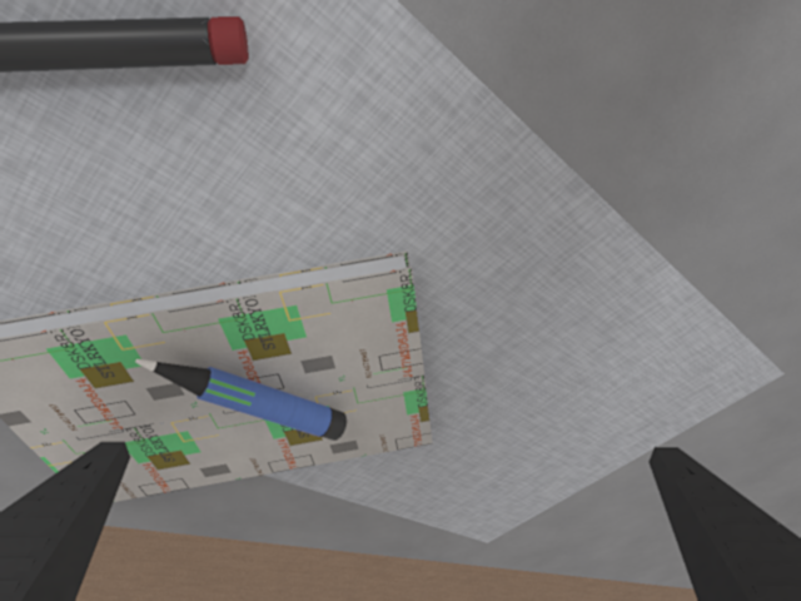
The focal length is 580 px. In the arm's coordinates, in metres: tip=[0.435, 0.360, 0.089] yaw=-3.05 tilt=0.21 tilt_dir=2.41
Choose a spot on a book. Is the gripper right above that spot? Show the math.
Book: pixel (235, 329)
Where the gripper would land: (345, 146)
Error right in the picture ≈ -0.049 m
Error up in the picture ≈ -0.072 m
Picture right, in the arm's axes = (cos(yaw), sin(yaw)) = (cos(-3.05), sin(-3.05)) = (-0.996, -0.091)
Picture up, in the arm's axes = (-sin(yaw), cos(yaw)) = (0.091, -0.996)
Move = error right × picture right + error up × picture up = -0.049 × (-0.996, -0.091) + (-0.072) × (0.091, -0.996) = (0.042, 0.076) m
Goal = tip + move = (0.435, 0.360) + (0.042, 0.076) = (0.477, 0.436) m
Length of the move = √(0.042² + 0.076²) = 0.087 m
Lined up (within 0.02 m)? 0.087 ≥ 0.02, so no
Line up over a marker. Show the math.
Marker: pixel (122, 44)
Where the gripper would land: (345, 146)
Error right in the picture ≈ -0.059 m
Error up in the picture ≈ 0.041 m
Picture right, in the arm's axes = (cos(yaw), sin(yaw)) = (cos(-3.05), sin(-3.05)) = (-0.996, -0.091)
Picture up, in the arm's axes = (-sin(yaw), cos(yaw)) = (0.091, -0.996)
Move = error right × picture right + error up × picture up = -0.059 × (-0.996, -0.091) + 0.041 × (0.091, -0.996) = (0.062, -0.035) m
Goal = tip + move = (0.435, 0.360) + (0.062, -0.035) = (0.497, 0.325) m
Length of the move = √(0.062² + (-0.035)²) = 0.071 m
Already lined up (within 0.02 m)? 0.071 ≥ 0.02, so no
